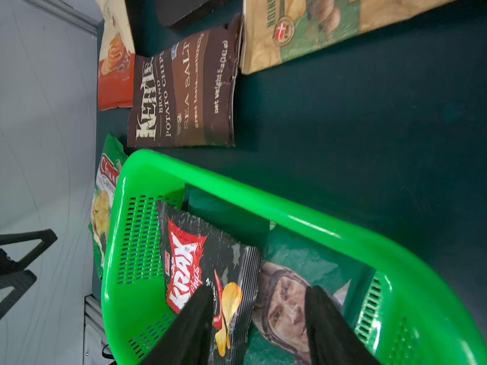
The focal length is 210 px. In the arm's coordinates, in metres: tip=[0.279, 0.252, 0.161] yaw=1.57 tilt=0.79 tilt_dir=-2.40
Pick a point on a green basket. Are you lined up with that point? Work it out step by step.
Green basket: at (405, 335)
Spot straight below the gripper: (337, 243)
Gap right in the picture ≈ 0.055 m
Gap up in the picture ≈ -0.050 m
Picture right, in the arm's axes = (cos(yaw), sin(yaw)) = (cos(1.57), sin(1.57)) = (0.001, 1.000)
Picture up, in the arm's axes = (-sin(yaw), cos(yaw)) = (-1.000, 0.001)
Move = gap right × picture right + gap up × picture up = 0.055 × (0.001, 1.000) + (-0.050) × (-1.000, 0.001) = (0.050, 0.055) m
Target = tip + move = (0.279, 0.252) + (0.050, 0.055) = (0.329, 0.307) m
Distance to move = √(0.050² + 0.055²) = 0.074 m
Lined up (within 0.02 m)? 0.074 ≥ 0.02, so no
